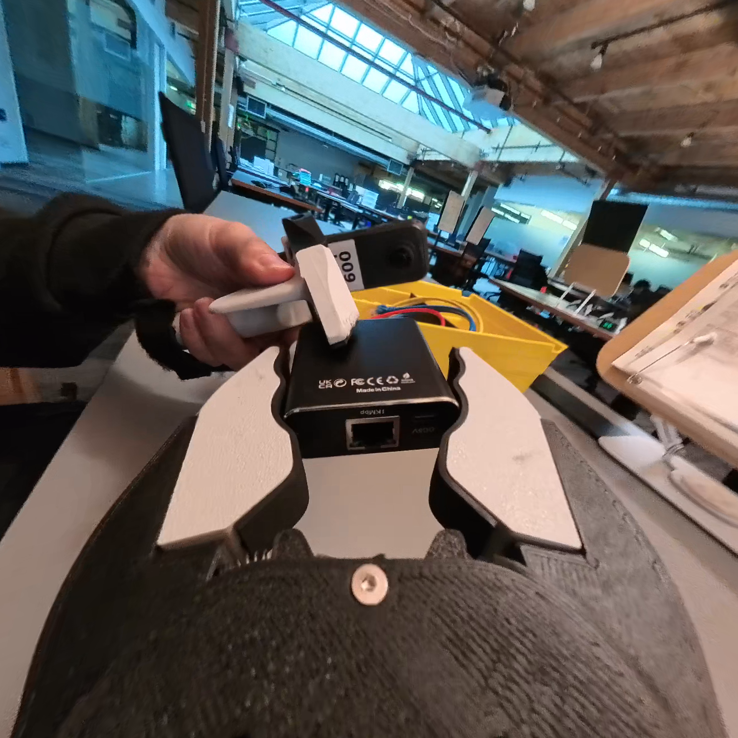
Operator: From the camera, how far is the yellow bin located at <499, 347>?
Robot: The yellow bin located at <499, 347> lies at roughly 0.379 meters from the camera.
Operator: Guess how far the switch located at <371, 371> is from the lens.
Robot: The camera sees the switch located at <371, 371> at a depth of 0.107 meters.
Operator: Please determine how far apart the switch located at <371, 371> and the yellow bin located at <499, 347> are.
Robot: distance from the switch located at <371, 371> to the yellow bin located at <499, 347> is roughly 0.317 meters
Operator: Which sits closer to the camera, the page located at <678, 339> or the spot at <241, 625>, in this frame?
Robot: In the depth comparison of the page located at <678, 339> and the spot at <241, 625>, the closer one is the spot at <241, 625>.
Operator: Please report the distance between the lens and the spot at <79, 253>.
Robot: The spot at <79, 253> is at a depth of 0.199 meters.
Operator: Based on this photo, what's the distance between the page located at <678, 339> and the spot at <456, 0>?
Robot: The straight-line distance between the page located at <678, 339> and the spot at <456, 0> is 5.868 meters.
Operator: Identify the one closer to the camera: the spot at <378, 254> or the spot at <667, 68>.
Robot: From the camera's viewpoint, the closer of the spot at <378, 254> and the spot at <667, 68> is the spot at <378, 254>.
